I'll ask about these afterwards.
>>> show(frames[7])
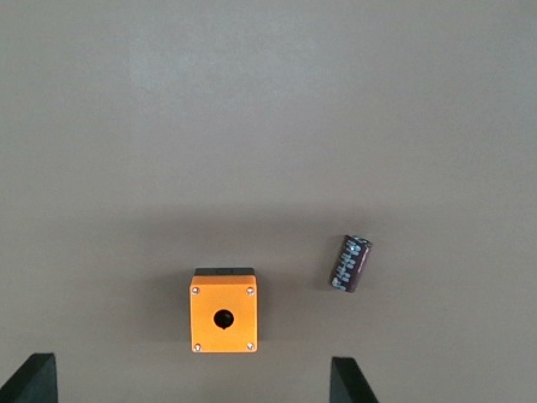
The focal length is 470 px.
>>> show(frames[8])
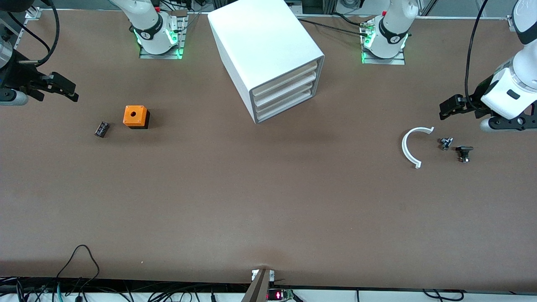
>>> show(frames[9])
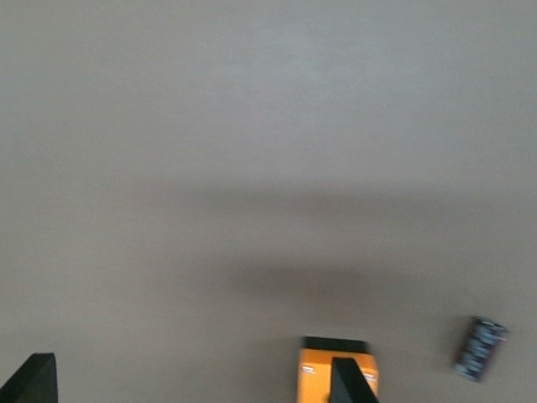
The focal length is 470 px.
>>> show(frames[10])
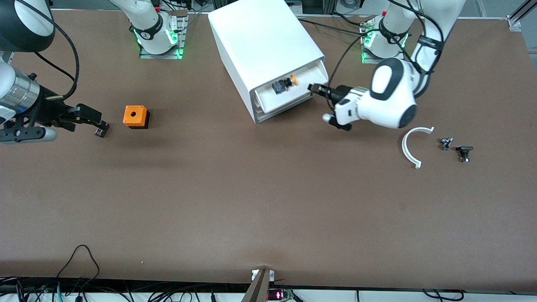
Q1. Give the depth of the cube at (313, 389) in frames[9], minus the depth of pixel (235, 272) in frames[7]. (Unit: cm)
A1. -7 centimetres

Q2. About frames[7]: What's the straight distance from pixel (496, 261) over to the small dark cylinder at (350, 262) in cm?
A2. 18 centimetres

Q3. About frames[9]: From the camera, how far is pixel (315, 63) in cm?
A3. 48 centimetres

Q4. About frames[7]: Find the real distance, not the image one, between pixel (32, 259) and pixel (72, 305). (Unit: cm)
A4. 7 centimetres

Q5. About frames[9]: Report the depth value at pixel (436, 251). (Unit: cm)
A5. 50 centimetres

